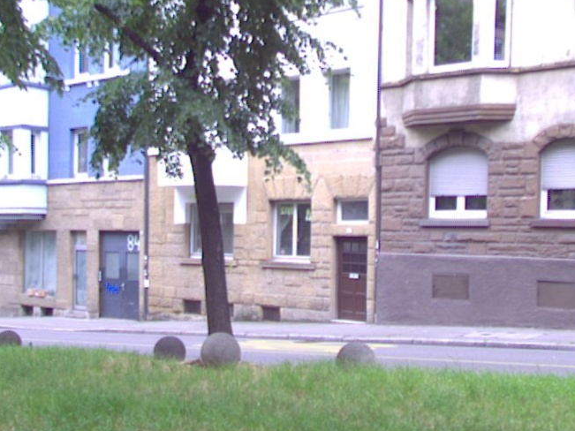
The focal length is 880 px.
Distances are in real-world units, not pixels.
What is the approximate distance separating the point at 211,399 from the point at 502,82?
46.0 feet

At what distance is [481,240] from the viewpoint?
19.7 meters

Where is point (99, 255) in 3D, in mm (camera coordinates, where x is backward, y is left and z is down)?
(-28650, 6145, 1272)

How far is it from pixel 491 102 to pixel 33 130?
1699 centimetres

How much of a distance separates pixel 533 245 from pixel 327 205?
18.3ft

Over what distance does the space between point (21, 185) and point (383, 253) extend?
1432 centimetres

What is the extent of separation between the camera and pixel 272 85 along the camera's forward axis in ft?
39.2

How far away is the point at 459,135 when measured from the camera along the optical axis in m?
20.1

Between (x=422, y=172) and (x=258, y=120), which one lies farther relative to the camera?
(x=422, y=172)

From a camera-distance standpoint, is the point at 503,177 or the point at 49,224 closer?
the point at 503,177

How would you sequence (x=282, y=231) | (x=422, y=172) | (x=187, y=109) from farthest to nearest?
(x=282, y=231)
(x=422, y=172)
(x=187, y=109)

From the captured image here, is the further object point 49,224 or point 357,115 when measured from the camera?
point 49,224

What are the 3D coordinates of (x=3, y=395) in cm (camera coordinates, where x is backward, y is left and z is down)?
(-824, 270, 166)

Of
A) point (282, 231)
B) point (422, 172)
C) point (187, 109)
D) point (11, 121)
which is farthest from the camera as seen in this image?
point (11, 121)

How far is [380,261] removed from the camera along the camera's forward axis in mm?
21300

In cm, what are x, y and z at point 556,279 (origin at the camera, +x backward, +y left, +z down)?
(-1852, -561, 132)

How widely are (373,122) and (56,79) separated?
15.5 metres

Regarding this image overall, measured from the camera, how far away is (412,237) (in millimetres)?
20921

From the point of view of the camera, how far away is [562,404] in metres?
6.61

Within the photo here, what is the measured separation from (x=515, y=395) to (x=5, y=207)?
25.8 metres

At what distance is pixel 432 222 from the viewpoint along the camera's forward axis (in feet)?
67.3

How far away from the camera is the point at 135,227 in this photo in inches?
1078

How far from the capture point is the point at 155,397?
24.6 feet
